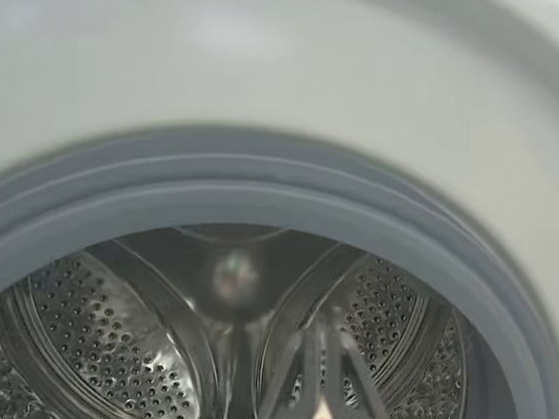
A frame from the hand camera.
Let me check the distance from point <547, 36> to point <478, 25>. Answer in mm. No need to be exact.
about 26 mm
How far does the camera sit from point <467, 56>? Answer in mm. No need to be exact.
about 171 mm
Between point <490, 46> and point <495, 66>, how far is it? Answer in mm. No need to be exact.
about 9 mm
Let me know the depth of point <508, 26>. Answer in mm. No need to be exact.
about 166 mm
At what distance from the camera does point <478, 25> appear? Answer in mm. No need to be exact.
about 164 mm
